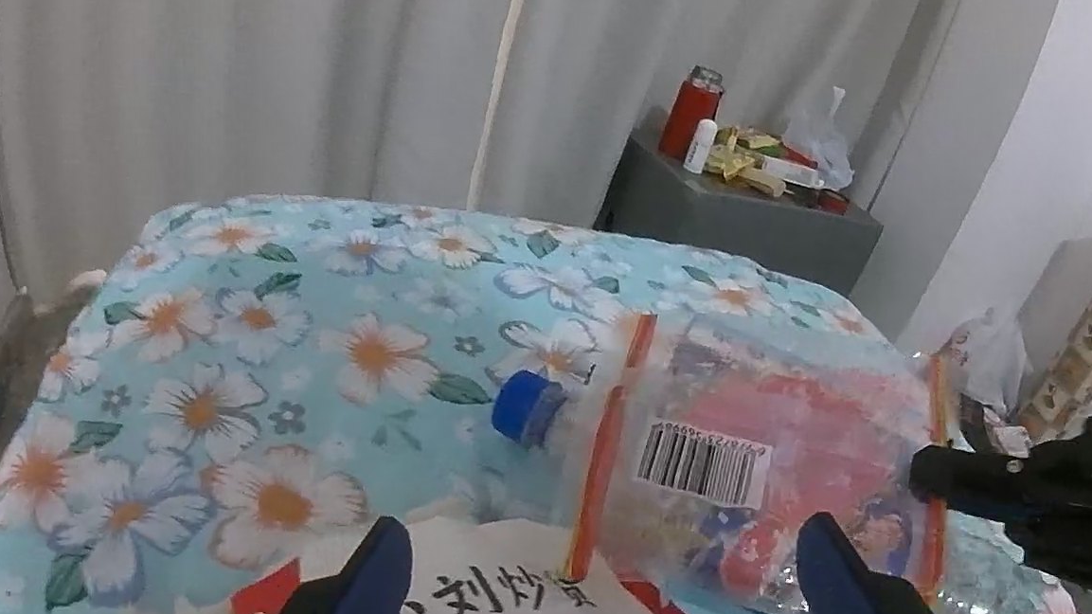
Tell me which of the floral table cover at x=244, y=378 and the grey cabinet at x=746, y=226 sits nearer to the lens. The floral table cover
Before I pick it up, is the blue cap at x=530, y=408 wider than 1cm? Yes
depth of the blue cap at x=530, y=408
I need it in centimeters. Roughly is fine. 26cm
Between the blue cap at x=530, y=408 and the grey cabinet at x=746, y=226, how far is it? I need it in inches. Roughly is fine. 35in
